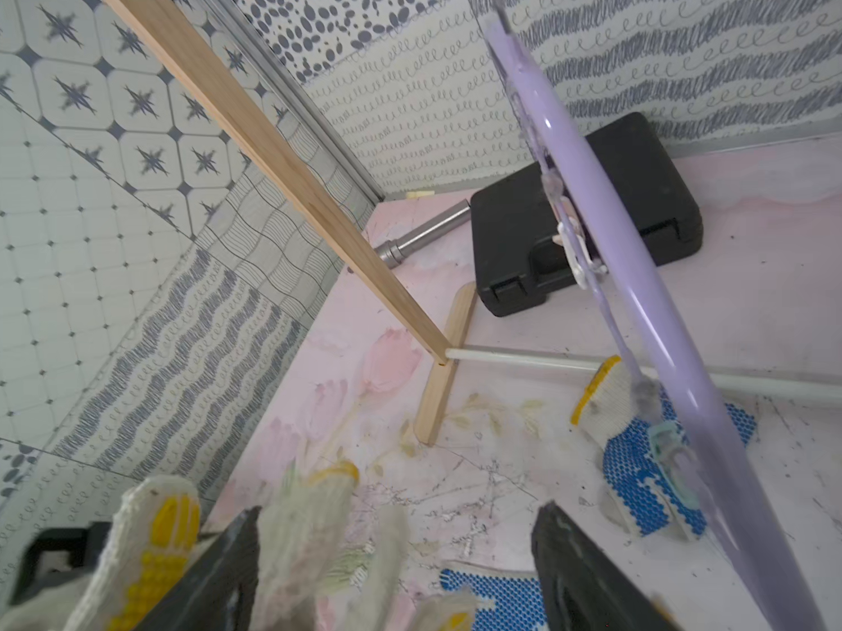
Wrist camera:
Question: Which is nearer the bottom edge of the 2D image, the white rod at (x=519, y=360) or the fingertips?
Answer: The fingertips are closer to the bottom edge than the white rod at (x=519, y=360).

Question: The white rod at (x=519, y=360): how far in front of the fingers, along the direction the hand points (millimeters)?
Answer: 318mm.

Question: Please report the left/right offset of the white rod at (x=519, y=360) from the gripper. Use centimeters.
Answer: 14.7cm right, approximately.

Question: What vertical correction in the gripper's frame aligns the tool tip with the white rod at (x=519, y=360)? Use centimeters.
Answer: Go 16.0cm down.

